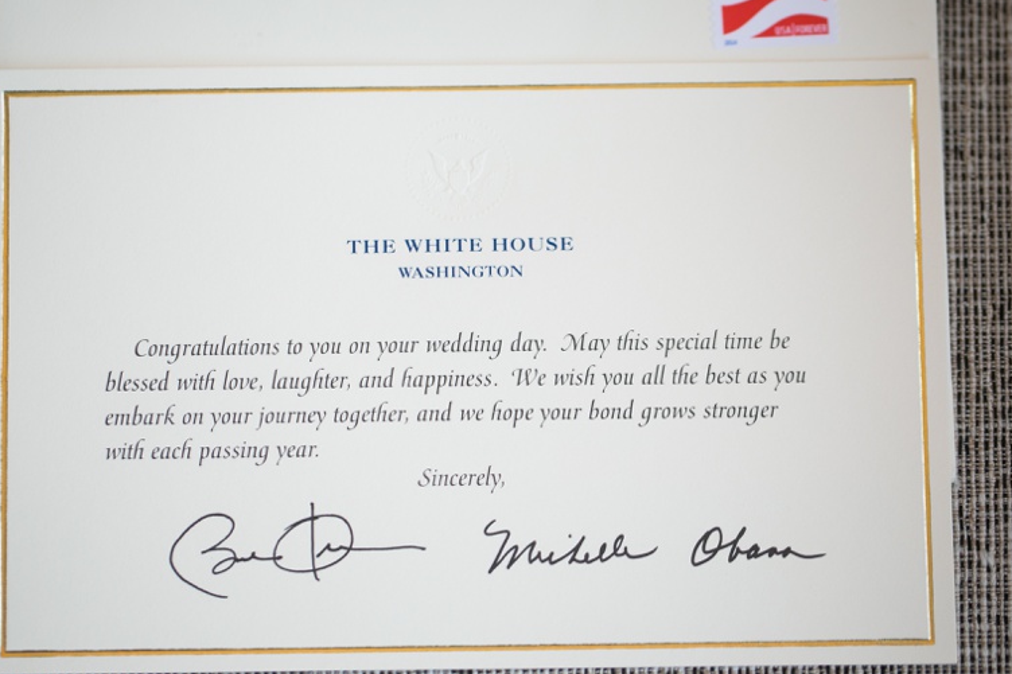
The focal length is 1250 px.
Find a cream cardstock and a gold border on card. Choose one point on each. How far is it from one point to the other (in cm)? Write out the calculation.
Cream cardstock: pixel (462, 369), depth ~ 23.0 cm
Gold border on card: pixel (470, 650), depth ~ 22.9 cm
Gap in the image plane ~ 5.1 cm
Depth gap = 23.0 - 22.9 = 0.1 cm
Total distance = sqrt(gap in the image plane**2 + depth gap**2) = sqrt(5.1**2 + 0.1**2) = 5.1 cm
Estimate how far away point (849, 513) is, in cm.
22.9
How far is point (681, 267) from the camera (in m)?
0.231
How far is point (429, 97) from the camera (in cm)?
23.2
